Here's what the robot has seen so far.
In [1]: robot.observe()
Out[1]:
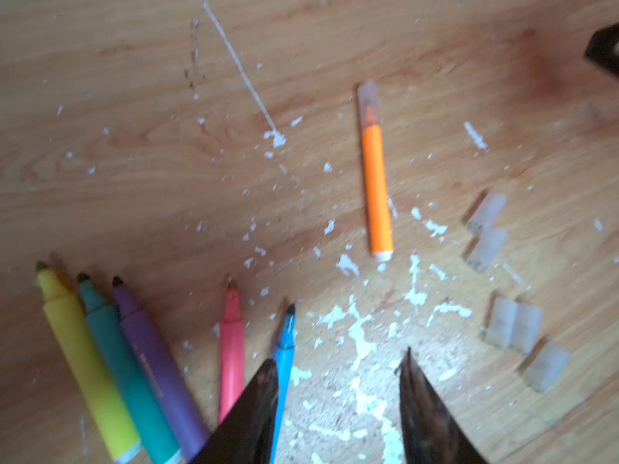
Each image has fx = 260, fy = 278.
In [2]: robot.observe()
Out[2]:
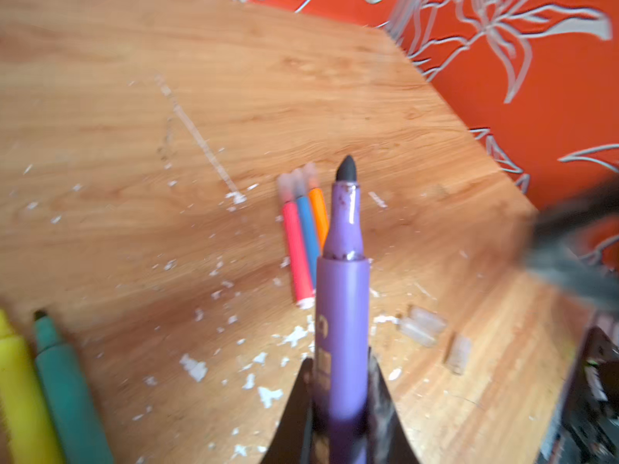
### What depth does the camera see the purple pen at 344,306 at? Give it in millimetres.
65 mm

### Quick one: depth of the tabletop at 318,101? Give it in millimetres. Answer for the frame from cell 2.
391 mm

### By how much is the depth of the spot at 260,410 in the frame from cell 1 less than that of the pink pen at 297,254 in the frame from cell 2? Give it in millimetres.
172 mm

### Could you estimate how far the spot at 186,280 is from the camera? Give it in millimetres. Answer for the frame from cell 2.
215 mm

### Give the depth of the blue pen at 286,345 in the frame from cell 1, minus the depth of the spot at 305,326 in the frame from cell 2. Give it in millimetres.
-49 mm

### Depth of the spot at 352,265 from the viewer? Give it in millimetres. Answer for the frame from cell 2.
65 mm

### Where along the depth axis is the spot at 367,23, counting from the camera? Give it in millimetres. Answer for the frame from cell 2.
641 mm

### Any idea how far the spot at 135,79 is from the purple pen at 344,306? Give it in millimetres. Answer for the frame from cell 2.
343 mm

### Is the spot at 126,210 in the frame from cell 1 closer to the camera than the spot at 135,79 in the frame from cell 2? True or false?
true

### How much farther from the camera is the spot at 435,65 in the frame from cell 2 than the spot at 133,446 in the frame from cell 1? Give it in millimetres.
473 mm

